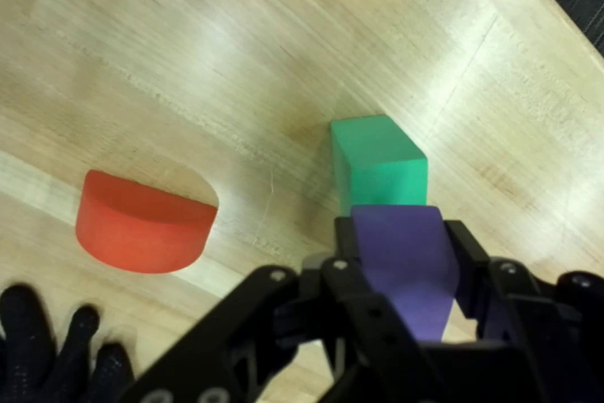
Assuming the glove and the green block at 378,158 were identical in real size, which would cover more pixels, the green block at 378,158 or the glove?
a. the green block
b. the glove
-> a.
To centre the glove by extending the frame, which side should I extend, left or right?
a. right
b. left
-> b.
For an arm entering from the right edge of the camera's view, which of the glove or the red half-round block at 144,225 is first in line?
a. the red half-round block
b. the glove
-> a.
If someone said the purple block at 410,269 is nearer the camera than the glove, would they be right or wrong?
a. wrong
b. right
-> b.
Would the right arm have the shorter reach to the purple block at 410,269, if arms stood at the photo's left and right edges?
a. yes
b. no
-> a.
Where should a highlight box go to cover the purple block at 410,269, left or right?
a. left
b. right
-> b.
